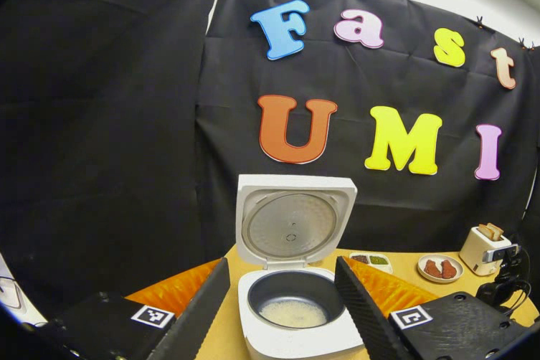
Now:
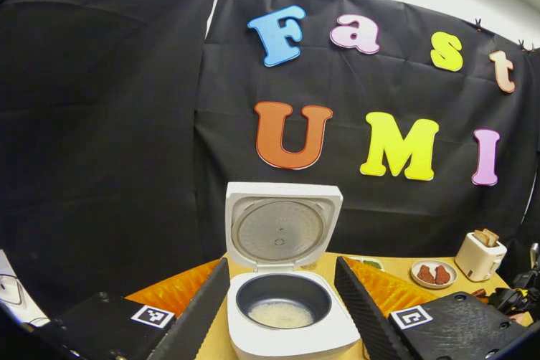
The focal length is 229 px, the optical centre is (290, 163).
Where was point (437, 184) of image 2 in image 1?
[441, 179]
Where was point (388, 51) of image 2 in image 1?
[392, 46]
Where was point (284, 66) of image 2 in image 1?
[287, 59]
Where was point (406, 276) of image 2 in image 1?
[412, 271]
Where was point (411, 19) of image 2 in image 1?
[415, 15]
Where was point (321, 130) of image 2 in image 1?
[326, 124]
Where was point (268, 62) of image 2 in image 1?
[271, 55]
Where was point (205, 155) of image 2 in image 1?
[207, 150]
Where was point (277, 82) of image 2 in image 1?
[280, 75]
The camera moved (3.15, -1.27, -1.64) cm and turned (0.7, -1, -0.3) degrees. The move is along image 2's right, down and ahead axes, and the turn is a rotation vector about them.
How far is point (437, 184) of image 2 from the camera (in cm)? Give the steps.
In image 1: (441, 179)
Lens distortion: too large to triangulate
Depth ≈ 83.6 cm
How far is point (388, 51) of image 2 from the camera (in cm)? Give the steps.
In image 1: (392, 46)
Lens distortion: too large to triangulate
Depth ≈ 80.1 cm
